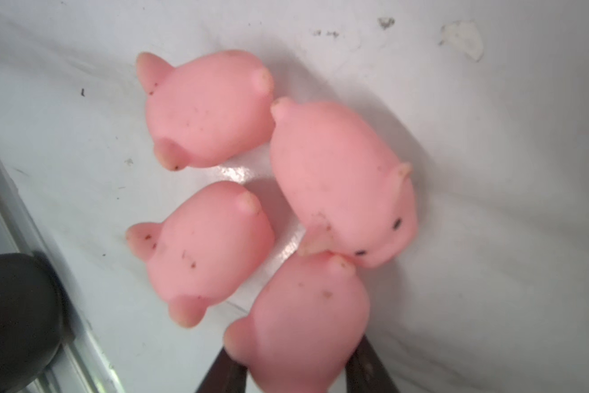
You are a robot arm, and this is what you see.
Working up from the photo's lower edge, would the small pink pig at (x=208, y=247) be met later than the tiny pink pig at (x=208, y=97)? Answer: no
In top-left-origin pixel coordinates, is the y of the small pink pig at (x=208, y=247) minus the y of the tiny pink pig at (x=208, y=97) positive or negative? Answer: positive
